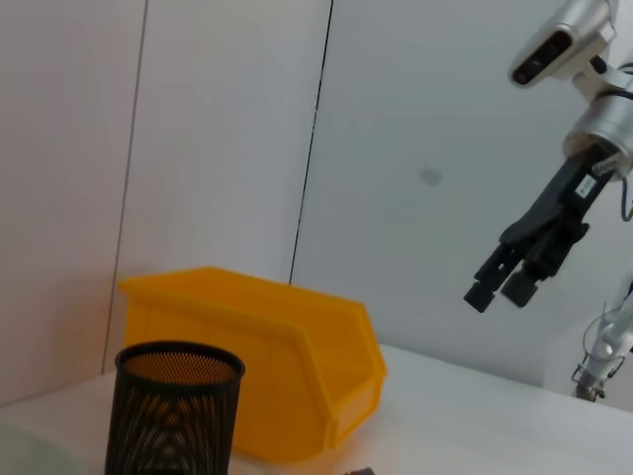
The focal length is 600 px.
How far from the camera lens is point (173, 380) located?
0.429 metres

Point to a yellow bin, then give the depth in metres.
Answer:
[258,367], 0.480 metres

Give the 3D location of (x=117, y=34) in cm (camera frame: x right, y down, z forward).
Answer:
(-17.5, -18.7, 55.2)

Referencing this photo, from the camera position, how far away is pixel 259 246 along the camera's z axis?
2.839ft

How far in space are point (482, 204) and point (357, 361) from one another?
15.10 inches

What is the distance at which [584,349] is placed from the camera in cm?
196.7

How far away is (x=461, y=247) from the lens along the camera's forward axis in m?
0.869

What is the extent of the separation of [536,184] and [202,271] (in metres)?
0.475

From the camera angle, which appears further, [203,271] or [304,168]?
[304,168]

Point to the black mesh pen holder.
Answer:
(176, 417)

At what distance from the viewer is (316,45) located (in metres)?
0.902

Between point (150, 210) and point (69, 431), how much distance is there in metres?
0.238

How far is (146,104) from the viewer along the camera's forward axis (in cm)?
60.3

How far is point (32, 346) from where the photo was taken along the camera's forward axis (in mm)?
534

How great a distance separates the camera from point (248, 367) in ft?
1.589

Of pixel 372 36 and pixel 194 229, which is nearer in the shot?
pixel 194 229

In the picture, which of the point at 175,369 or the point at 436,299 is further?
the point at 436,299

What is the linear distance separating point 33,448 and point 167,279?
0.235m

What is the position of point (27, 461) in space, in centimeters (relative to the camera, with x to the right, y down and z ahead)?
(-16.7, 13.1, 36.0)
